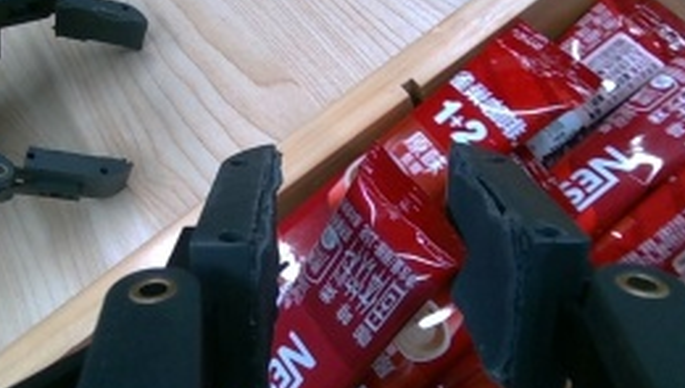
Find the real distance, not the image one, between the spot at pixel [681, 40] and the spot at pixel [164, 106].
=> 20cm.
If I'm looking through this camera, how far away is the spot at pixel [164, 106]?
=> 25cm.
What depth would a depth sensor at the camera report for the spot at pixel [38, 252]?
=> 24cm.
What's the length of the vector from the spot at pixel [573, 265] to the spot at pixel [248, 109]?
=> 18cm.
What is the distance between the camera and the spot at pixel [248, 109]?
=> 24cm.
